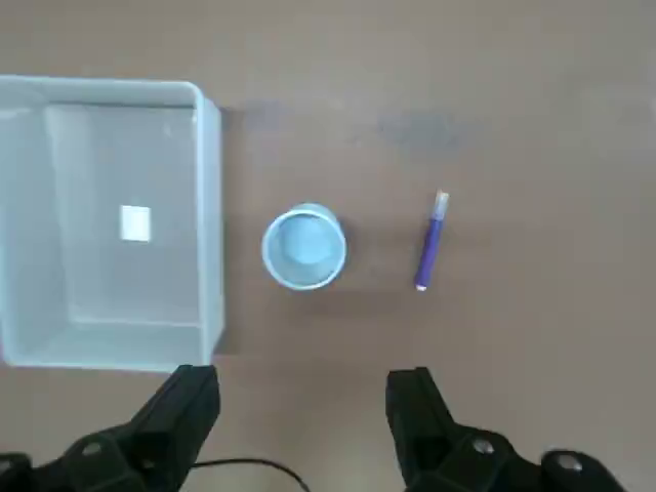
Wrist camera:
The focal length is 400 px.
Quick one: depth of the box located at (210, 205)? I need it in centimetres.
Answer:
about 45.4 cm
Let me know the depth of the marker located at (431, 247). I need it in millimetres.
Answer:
about 517 mm
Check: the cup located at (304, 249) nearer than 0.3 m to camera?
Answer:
no
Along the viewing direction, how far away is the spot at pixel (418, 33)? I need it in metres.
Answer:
about 0.473 m
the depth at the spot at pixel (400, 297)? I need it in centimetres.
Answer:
about 54.3 cm
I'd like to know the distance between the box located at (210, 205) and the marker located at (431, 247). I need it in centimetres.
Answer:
about 27.9 cm
